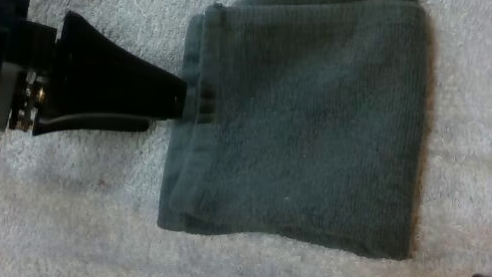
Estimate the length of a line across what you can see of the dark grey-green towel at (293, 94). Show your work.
Real span ≈ 14.7 cm
Endpoints: (186, 80), (423, 112)
Span in pixels = √((423 - 186)² + (112 - 80)²) = 239 px
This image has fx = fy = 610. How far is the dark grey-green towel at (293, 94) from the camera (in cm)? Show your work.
Distance = focal length · real span / span in pixels = 610 · 14.7 / 239 = 37.5 cm
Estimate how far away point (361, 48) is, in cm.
35.1
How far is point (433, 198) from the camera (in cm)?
32.9
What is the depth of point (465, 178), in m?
0.325
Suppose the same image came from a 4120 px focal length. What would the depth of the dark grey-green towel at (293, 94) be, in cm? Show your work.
Distance = focal length · real span / span in pixels = 4120 · 14.7 / 239 = 253.4 cm
